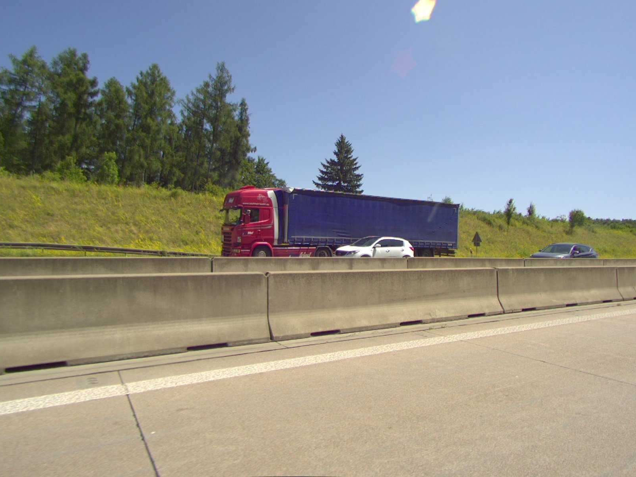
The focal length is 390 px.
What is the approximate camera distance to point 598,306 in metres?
10.5

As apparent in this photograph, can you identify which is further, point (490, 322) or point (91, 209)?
point (91, 209)

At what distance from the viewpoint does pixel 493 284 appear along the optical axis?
9477mm

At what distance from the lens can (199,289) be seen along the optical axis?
5491 millimetres

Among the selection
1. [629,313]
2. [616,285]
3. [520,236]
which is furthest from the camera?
[520,236]

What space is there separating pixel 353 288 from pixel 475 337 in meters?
2.15

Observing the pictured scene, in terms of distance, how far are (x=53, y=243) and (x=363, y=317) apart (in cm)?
1970

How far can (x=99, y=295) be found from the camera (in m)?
4.80

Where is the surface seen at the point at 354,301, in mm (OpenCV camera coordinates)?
(659, 1104, 7108)

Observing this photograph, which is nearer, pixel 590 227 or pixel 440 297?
pixel 440 297

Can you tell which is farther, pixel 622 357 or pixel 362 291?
pixel 362 291

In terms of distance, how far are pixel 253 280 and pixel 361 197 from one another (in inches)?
698

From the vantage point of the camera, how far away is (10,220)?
78.1 feet

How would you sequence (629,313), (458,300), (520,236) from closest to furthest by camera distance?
(458,300) → (629,313) → (520,236)

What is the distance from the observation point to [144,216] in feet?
95.4

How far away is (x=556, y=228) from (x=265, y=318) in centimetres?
7119

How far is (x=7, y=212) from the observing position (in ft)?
79.2

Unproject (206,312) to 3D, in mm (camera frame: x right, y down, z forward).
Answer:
(-1621, 1027, 5572)

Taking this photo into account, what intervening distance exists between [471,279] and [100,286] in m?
7.49

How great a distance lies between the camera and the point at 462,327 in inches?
289

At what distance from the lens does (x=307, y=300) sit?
6.56 metres

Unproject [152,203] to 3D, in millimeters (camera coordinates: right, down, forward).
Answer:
(-13369, -2715, 31041)

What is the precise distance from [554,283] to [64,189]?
31.5m
